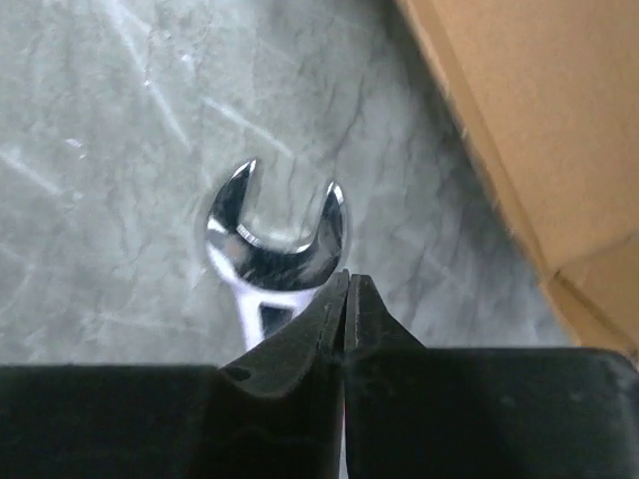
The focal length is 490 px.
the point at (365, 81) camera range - 6 in
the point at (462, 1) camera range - 5 in
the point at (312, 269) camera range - 6 in
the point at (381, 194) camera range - 6 in
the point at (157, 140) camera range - 6 in
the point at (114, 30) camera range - 6 in
